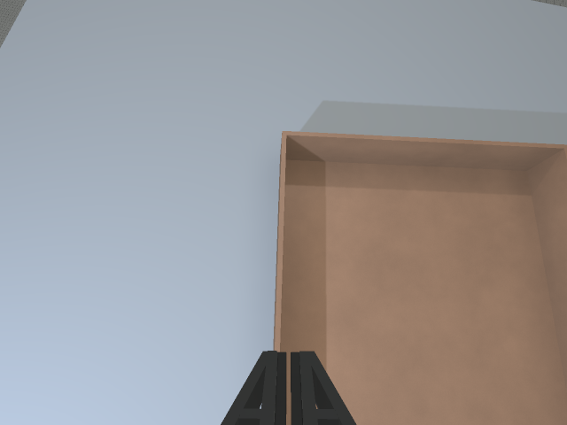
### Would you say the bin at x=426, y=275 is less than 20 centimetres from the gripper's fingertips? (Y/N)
N

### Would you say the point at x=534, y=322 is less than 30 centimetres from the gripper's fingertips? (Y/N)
N

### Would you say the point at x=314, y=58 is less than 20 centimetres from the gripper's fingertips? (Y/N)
N

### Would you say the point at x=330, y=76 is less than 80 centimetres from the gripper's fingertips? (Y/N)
Y

